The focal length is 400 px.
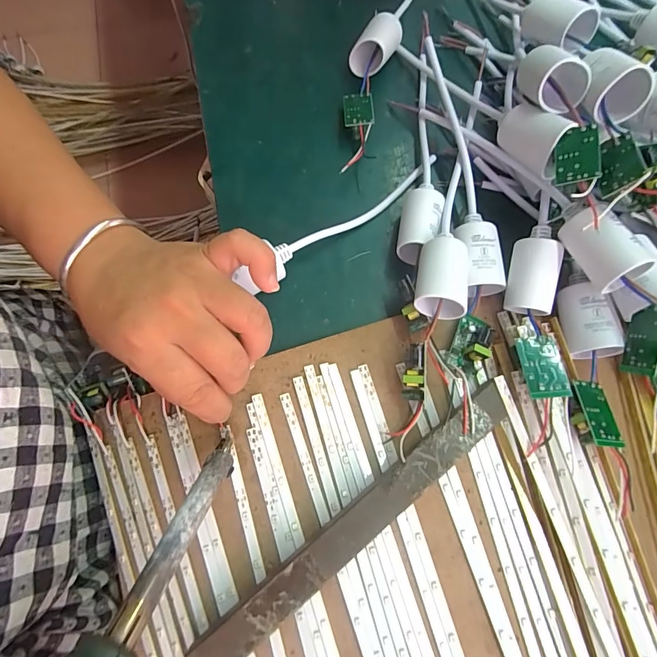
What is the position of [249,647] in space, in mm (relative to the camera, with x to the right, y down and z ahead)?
(-39, 157, 197)

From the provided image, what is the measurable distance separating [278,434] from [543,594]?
0.169 meters

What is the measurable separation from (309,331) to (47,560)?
6.81 inches

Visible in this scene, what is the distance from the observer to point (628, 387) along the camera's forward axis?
24.7 cm

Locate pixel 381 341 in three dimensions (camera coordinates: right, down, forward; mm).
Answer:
(34, 8, 257)

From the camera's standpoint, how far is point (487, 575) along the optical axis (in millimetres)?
222

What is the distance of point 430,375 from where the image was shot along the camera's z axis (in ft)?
0.821

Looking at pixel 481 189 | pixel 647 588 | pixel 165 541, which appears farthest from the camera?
pixel 481 189

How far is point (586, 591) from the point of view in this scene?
8.25 inches

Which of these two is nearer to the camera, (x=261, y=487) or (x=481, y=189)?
(x=261, y=487)

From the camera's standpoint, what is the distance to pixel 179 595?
21.7 centimetres

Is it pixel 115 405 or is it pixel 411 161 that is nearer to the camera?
pixel 115 405

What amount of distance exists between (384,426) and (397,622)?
102 millimetres

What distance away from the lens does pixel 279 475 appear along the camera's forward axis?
0.234 m

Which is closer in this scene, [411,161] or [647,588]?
[647,588]

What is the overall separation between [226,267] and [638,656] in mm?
287

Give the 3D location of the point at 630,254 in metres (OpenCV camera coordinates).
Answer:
(0.154, -0.038, 0.204)

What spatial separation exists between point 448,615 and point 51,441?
0.732 ft

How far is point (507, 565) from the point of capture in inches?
8.78

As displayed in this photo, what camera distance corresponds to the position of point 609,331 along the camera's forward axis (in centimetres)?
23.0

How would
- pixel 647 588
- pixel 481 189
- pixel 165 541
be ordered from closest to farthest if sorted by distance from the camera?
pixel 165 541 < pixel 647 588 < pixel 481 189

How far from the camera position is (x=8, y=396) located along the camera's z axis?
0.182 m

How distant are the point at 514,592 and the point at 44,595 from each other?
0.760ft
